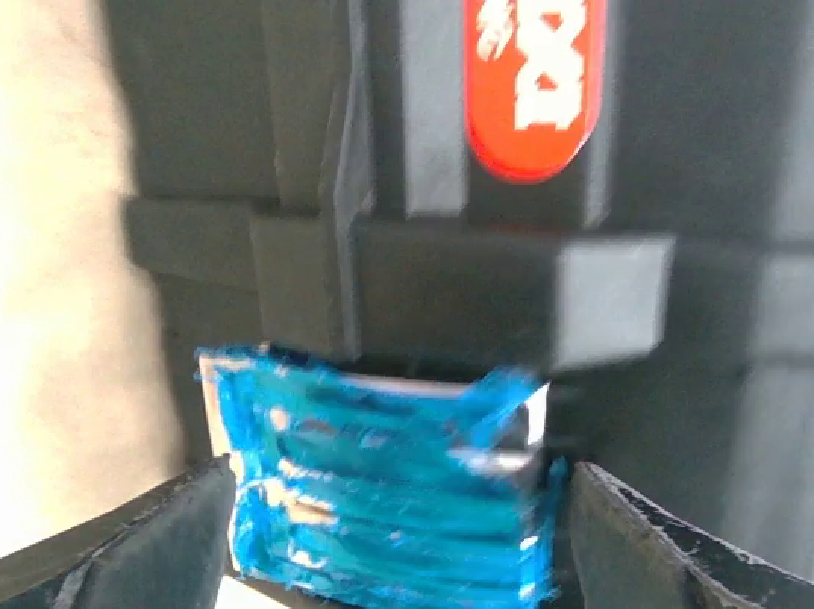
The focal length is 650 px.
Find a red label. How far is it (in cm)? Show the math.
Location: (532, 35)
Edge pixels: (466, 90), (601, 90)
Size in the image = 601 - 466 = 135 px
True size ≈ 2.4 cm
Distance from the camera = focal length × true size / size in the image = 650 × 2.4 / 135 = 11.6 cm
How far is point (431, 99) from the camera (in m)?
0.12
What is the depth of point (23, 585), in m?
0.07
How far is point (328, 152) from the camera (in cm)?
11.6
